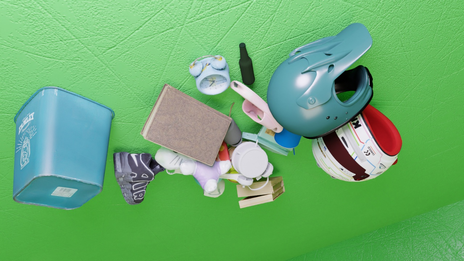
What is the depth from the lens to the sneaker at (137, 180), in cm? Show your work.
Edges: (136, 153), (136, 204)
Physical size across the line of sight ≈ 16.8 cm
Size in pixels = 204 − 153 = 51 px
Focal length ≈ 330 px
Distance = focal length × physical size ÷ size in pixels = 330 × 16.8 ÷ 51 = 108.7 cm
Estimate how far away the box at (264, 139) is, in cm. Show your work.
Edges: (242, 132), (288, 153)
Physical size across the line of sight ≈ 16.7 cm
Size in pixels = √((288 − 242)² + (153 − 132)²) = 51 px
Distance = focal length × physical size ÷ size in pixels = 330 × 16.7 ÷ 51 = 108.1 cm
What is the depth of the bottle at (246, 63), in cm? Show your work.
Edges: (241, 42), (250, 85)
Physical size across the line of sight ≈ 10.3 cm
Size in pixels = √((250 − 241)² + (85 − 42)²) = 44 px
Distance = focal length × physical size ÷ size in pixels = 330 × 10.3 ÷ 44 = 77.3 cm
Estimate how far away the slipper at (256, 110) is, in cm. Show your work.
Edges: (230, 83), (281, 131)
Physical size across the line of sight ≈ 18.7 cm
Size in pixels = √((281 − 230)² + (131 − 83)²) = 70 px
Distance = focal length × physical size ÷ size in pixels = 330 × 18.7 ÷ 70 = 88.2 cm
